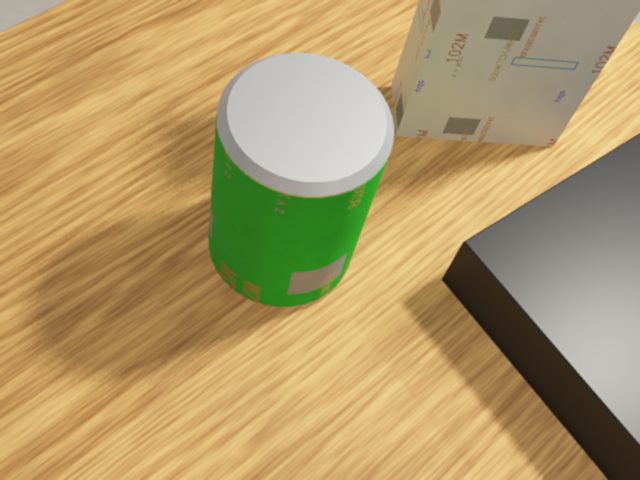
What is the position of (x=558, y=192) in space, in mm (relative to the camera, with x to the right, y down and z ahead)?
(121, -24, 441)

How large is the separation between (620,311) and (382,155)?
0.483 feet

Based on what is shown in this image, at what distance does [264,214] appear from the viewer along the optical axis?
358 mm

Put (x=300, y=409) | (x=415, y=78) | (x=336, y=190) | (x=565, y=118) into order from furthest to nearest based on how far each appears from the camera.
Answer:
(x=565, y=118) → (x=415, y=78) → (x=300, y=409) → (x=336, y=190)

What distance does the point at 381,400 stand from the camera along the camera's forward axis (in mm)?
416

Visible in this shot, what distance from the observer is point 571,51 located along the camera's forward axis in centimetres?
43.8

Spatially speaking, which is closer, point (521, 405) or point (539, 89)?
point (521, 405)

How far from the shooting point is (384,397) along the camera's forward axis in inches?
16.40

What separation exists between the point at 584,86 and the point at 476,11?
0.087 meters

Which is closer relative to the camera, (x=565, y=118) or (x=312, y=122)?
(x=312, y=122)

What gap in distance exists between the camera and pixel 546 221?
0.431 m

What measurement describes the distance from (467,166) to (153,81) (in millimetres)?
184

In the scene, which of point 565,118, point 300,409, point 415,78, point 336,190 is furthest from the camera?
point 565,118

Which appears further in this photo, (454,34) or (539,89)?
(539,89)

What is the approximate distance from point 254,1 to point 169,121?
10.6 centimetres

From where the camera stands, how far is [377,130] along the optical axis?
357 millimetres

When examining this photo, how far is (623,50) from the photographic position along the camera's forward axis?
558 millimetres

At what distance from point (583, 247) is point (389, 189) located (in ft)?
0.358

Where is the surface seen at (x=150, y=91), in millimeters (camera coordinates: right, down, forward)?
(-95, -83, 487)

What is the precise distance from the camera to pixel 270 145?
1.132 ft

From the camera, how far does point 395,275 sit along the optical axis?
451mm

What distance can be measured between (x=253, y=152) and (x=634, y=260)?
0.205 meters

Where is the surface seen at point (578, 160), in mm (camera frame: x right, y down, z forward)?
(151, -46, 507)
